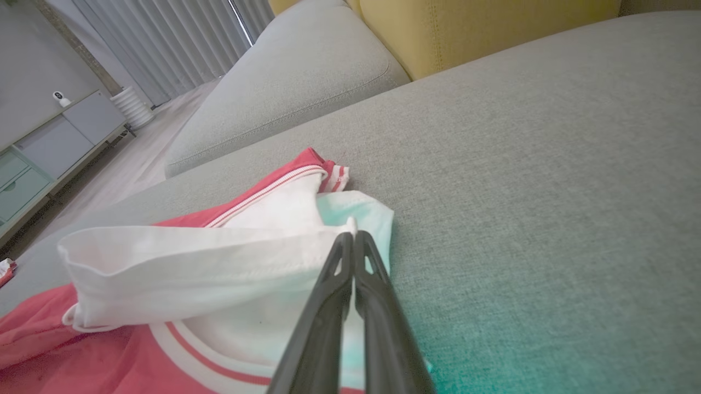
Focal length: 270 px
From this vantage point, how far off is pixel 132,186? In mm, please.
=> Somewhere near 1606 millimeters.
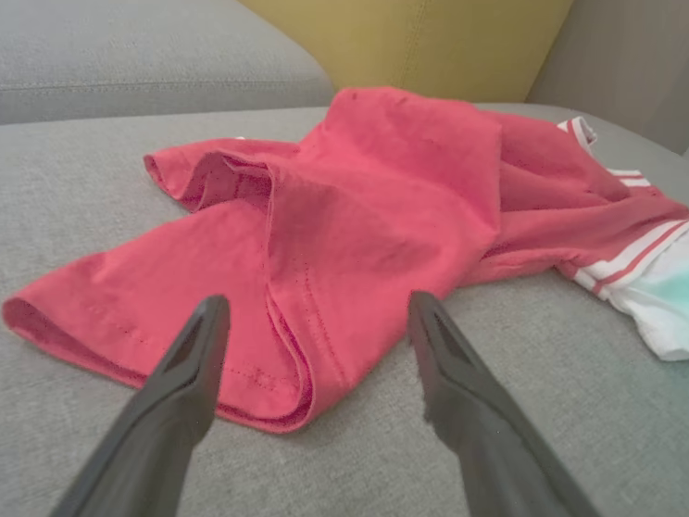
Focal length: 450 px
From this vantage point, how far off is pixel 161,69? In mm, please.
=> Somewhere near 475 millimeters.
